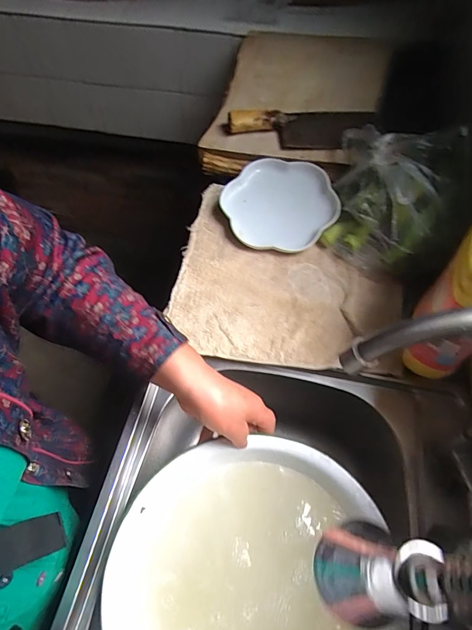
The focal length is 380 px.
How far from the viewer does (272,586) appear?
38.3 centimetres

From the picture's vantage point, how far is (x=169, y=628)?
0.367 metres

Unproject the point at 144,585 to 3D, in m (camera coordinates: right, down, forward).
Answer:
(-0.097, 0.288, 0.380)

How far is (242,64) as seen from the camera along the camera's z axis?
3.017 ft

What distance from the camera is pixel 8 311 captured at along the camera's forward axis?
0.288 m

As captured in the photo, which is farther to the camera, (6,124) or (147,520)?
(6,124)

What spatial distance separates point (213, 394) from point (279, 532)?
18.4cm

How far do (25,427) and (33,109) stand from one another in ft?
4.859

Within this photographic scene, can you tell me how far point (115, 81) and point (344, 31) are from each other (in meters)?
0.656

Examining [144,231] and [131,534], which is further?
[144,231]

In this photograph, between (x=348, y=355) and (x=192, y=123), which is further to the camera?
(x=192, y=123)

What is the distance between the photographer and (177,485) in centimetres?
42.4

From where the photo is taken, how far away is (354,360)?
0.922 feet

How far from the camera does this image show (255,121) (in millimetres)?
742

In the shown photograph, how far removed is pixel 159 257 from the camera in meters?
1.776

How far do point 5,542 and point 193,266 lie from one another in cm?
42.7

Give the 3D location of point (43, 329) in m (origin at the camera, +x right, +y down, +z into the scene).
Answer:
(-0.198, 0.016, 0.393)

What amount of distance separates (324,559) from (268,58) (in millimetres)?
1035

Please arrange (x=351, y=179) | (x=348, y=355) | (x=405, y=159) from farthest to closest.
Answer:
(x=351, y=179)
(x=405, y=159)
(x=348, y=355)

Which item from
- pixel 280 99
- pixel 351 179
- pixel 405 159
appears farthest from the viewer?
pixel 280 99

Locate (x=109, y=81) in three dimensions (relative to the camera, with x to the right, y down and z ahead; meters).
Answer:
(-0.379, -0.688, 1.216)

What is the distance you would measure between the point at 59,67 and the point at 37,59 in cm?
6.9

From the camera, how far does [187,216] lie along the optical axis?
1552 millimetres
